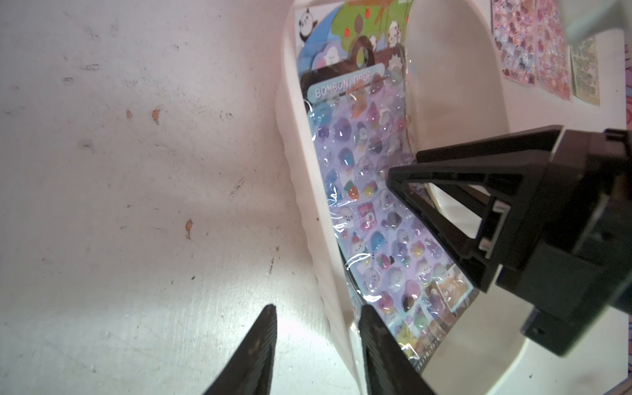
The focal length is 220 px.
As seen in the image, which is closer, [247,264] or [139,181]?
[139,181]

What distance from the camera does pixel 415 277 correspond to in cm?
17.8

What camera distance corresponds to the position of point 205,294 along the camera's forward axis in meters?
0.135

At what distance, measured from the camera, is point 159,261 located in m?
0.126

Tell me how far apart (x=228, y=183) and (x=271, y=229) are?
0.133 feet

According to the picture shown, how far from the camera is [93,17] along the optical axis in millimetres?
117

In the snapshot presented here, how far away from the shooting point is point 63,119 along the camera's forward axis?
4.39 inches

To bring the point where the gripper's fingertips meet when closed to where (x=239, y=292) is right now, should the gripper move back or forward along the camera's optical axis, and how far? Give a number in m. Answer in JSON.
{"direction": "forward", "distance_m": 0.048}

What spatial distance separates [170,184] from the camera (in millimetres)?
129

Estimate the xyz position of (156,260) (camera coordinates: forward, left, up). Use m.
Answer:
(0.126, 0.091, -0.035)

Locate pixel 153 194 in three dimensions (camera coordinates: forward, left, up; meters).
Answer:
(0.126, 0.093, 0.000)

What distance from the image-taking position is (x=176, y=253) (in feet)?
0.425

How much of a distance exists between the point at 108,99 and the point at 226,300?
4.94 inches

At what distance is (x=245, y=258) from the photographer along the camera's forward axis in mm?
145

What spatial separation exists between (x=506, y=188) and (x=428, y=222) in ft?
0.158

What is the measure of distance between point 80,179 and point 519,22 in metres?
0.476

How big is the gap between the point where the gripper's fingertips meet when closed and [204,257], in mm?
80

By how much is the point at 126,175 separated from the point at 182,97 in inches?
2.05

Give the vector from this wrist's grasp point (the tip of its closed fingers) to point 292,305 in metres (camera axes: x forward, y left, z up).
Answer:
(0.062, 0.017, -0.024)

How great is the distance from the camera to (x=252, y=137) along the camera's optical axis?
148 mm

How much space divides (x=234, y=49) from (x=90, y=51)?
0.074 meters

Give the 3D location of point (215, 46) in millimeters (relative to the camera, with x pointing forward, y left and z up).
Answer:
(140, 64, 88)

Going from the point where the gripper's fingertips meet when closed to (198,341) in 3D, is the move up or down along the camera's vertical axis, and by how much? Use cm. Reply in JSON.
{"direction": "down", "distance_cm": 3.2}

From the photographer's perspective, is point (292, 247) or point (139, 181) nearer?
point (139, 181)
